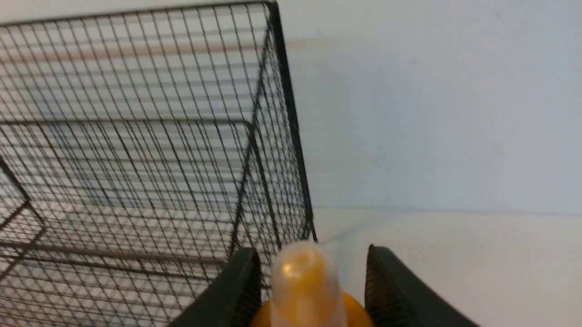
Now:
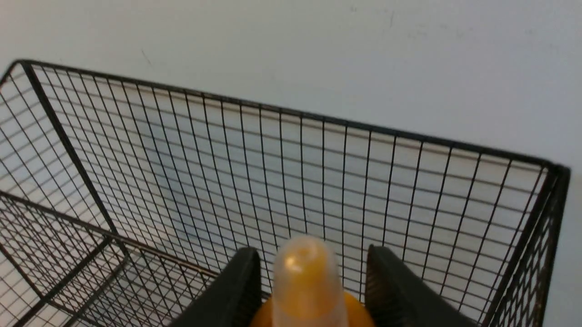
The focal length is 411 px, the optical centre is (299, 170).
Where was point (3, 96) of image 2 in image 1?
out of view
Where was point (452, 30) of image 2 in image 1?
out of view
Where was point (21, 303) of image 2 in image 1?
out of view
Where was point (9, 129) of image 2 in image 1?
out of view
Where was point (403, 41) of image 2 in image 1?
out of view
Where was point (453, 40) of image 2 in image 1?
out of view
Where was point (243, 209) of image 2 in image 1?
[141, 162]
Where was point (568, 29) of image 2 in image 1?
out of view
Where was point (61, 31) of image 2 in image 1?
out of view
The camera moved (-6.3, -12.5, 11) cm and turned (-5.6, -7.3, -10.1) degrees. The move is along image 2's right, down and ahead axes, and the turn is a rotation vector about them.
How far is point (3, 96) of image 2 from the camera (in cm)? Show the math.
Match in image 1: out of view, so can't triangulate
Depth ~ 47.0 cm
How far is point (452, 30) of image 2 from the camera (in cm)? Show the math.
Match in image 1: out of view, so can't triangulate
Depth ~ 22.2 cm
